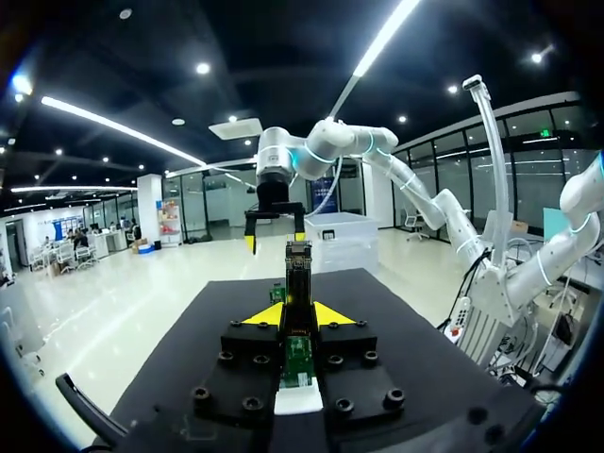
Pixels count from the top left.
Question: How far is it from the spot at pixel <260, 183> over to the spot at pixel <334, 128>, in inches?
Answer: Just about 9.6 in.

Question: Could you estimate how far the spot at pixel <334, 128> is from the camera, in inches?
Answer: Depth: 18.2 in.

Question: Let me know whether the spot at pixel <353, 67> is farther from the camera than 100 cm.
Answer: yes

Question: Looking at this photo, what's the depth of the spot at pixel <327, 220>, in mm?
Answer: I'd say 2878 mm.

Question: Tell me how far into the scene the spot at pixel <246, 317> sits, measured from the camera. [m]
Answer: It's about 0.519 m away.

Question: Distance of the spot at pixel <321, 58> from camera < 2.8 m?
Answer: yes

